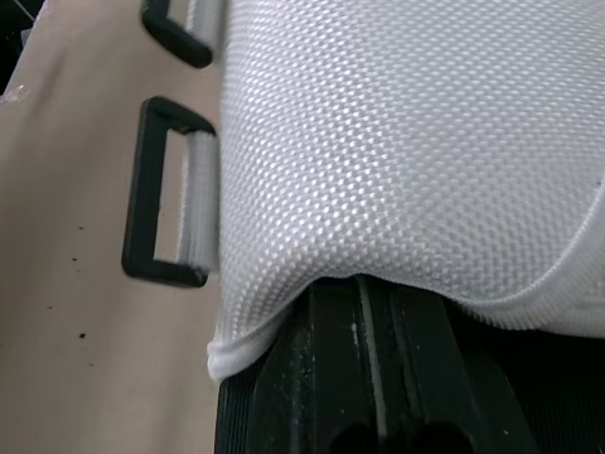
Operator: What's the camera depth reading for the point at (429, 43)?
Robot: Looks like 8.3 centimetres.
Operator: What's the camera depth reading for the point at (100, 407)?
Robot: Looks like 12.6 centimetres.
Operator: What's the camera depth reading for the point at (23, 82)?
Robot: Looks like 22.3 centimetres.
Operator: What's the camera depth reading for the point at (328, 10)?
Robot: Looks like 8.8 centimetres.
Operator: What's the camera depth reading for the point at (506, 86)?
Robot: Looks like 7.9 centimetres.
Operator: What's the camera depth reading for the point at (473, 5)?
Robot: Looks like 8.7 centimetres.
